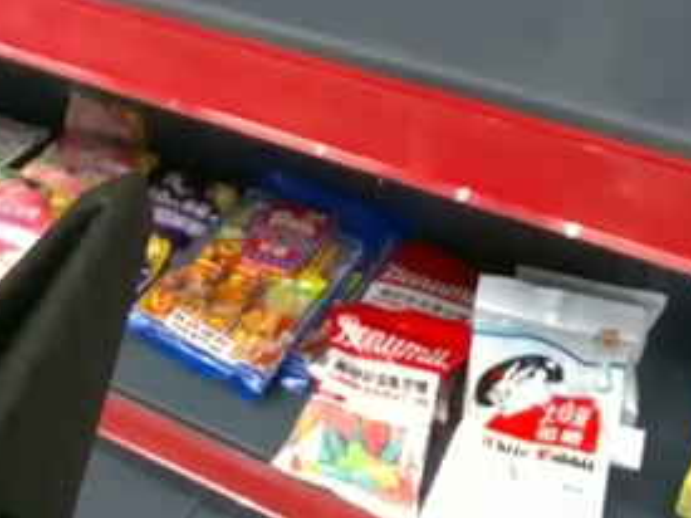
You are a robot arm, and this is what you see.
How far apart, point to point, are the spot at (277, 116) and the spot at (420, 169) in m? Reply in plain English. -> Measured point to point, the spot at (277, 116) and the spot at (420, 169) are 0.069 metres apart.
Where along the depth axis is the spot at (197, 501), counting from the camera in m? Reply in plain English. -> The spot at (197, 501) appears at a camera distance of 1.116 metres.
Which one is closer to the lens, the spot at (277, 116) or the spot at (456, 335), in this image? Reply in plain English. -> For the spot at (277, 116) versus the spot at (456, 335), closer to the camera is the spot at (277, 116).
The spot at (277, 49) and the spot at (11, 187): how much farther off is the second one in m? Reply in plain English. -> The distance from the camera to the spot at (11, 187) exceeds that to the spot at (277, 49) by 0.552 metres.
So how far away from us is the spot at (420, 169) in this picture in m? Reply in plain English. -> Relative to the camera, the spot at (420, 169) sits at a depth of 0.335 metres.
